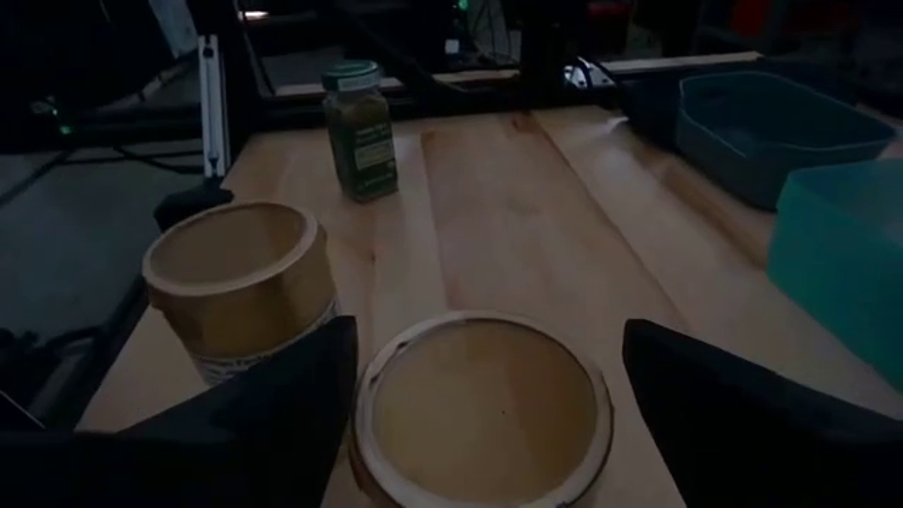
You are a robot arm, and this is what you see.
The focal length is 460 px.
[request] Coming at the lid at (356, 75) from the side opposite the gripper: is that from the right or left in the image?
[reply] left
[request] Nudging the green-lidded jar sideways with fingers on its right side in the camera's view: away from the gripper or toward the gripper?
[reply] away from the gripper
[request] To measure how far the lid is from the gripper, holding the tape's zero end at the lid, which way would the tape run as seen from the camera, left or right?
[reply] right
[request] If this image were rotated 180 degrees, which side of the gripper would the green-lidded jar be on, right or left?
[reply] right
